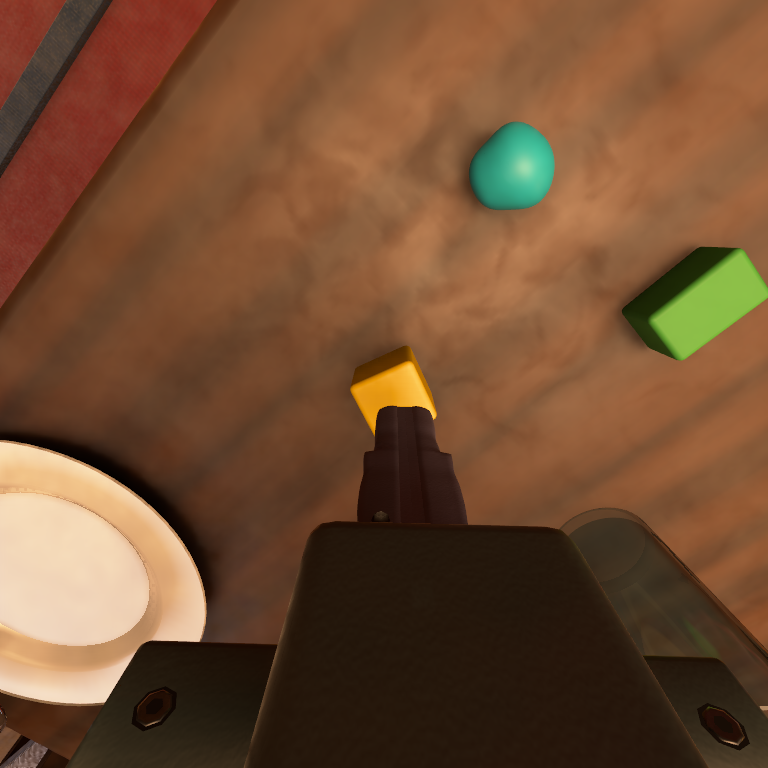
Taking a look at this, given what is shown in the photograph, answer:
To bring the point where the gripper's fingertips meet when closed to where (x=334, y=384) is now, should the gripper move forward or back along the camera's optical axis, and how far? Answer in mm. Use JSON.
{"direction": "forward", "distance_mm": 67}

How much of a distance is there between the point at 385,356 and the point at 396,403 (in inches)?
1.23

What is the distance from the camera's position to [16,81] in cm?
83.0

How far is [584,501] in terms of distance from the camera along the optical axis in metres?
0.26

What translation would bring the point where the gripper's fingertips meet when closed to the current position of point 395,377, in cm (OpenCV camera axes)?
(-0.3, -2.0, 2.9)

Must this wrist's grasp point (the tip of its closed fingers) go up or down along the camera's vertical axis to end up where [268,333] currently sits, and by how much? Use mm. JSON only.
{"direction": "up", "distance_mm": 44}

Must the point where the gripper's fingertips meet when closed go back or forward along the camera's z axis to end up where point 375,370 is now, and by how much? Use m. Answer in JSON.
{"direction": "forward", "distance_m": 0.037}

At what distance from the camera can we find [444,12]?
0.578ft

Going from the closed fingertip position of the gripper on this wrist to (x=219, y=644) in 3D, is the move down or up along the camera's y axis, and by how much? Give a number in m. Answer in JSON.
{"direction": "down", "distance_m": 0.019}

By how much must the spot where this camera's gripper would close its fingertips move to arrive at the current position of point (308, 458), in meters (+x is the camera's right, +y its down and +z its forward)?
(-0.054, 0.029, 0.084)

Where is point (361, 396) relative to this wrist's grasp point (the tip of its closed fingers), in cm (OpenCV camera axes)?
(-1.9, -1.1, 3.3)

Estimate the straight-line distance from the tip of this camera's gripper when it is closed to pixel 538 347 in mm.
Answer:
103

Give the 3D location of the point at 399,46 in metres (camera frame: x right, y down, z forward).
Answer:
(0.007, -0.148, 0.180)

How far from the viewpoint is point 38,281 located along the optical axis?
217 mm

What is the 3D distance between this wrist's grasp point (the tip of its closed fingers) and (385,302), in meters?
0.08

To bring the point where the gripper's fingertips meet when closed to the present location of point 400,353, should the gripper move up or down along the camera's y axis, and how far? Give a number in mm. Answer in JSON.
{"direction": "up", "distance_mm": 32}

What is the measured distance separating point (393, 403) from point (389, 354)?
0.104 ft

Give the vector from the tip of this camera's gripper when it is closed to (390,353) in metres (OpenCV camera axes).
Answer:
(-0.005, -0.033, 0.054)

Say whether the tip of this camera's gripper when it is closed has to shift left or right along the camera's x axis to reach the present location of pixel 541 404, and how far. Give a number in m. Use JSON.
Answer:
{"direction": "right", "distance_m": 0.083}

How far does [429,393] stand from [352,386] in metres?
0.04
